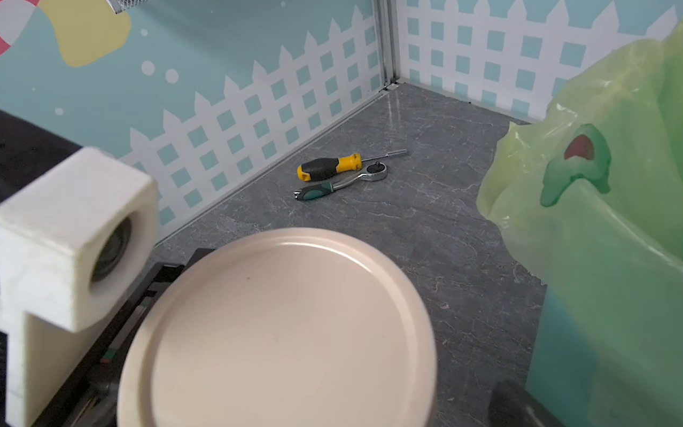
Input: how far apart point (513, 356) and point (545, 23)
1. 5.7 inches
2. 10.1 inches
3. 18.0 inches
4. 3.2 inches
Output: 3.
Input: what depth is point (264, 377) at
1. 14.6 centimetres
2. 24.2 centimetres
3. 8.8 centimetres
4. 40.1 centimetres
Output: 3.
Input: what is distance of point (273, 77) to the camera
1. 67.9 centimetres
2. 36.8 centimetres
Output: 1.
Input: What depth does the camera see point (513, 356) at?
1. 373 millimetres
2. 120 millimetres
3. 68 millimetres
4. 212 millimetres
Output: 1.
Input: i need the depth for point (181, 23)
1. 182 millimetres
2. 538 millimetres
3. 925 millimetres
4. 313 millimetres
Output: 2.
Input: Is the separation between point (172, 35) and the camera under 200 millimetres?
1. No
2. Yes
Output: 1.
